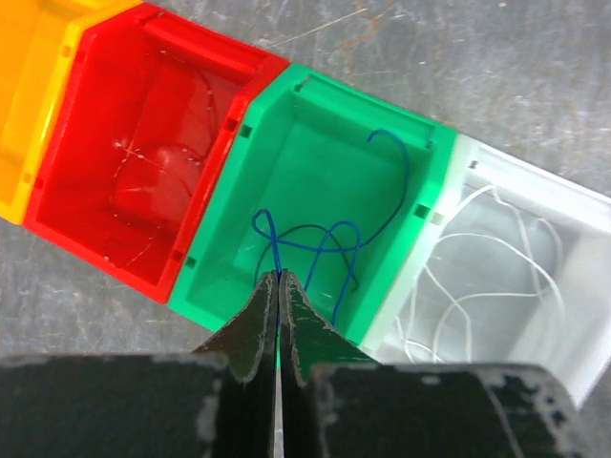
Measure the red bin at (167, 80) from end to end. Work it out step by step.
Actual size ≈ 18.0 cm
Edge pixels: (79, 256), (198, 25)
Apparent size = √((198 - 79)² + (256 - 25)²) = 260 px
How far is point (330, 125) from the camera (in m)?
0.289
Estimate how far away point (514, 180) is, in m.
0.252
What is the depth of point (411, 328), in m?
0.311
